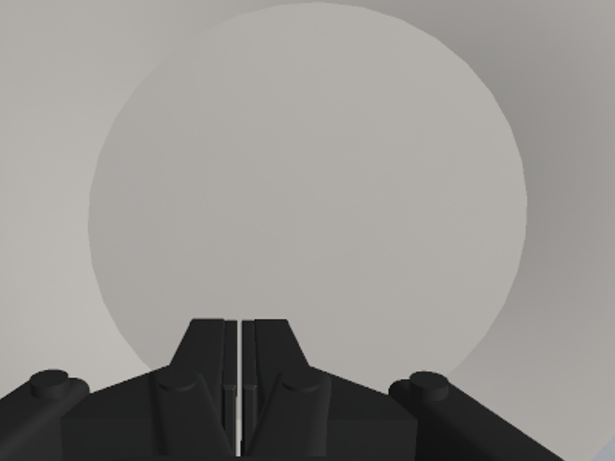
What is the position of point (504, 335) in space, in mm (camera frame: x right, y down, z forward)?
(64, 34, 239)

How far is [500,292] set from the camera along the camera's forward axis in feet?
0.78

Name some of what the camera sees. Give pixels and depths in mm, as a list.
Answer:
- plate (316,168): 218 mm

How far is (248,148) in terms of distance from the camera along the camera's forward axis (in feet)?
0.70

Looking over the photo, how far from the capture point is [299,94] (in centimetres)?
21.2

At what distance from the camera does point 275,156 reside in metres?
0.21

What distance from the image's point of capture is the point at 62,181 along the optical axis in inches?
8.12

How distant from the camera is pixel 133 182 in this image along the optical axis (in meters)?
0.21

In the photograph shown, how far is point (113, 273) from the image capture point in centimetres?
21.9

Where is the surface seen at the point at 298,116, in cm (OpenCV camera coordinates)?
(-0.3, -3.4, 21.3)

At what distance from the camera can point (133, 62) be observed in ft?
0.66
